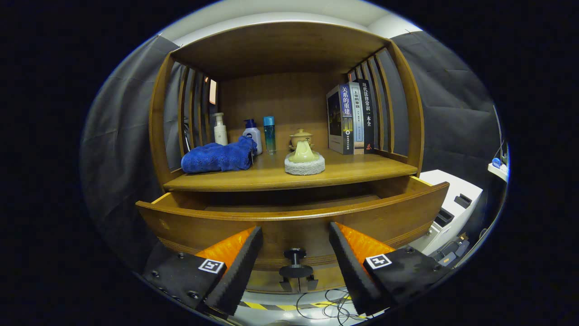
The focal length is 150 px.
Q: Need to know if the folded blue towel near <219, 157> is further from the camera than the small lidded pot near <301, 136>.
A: nope
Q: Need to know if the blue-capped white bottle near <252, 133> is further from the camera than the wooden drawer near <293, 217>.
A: yep
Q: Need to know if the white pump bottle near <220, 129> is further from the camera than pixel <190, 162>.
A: yep
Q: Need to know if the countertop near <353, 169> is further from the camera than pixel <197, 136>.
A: nope
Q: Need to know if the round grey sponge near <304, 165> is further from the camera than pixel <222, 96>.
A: nope
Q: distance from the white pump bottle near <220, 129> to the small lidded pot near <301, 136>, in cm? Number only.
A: 28.6
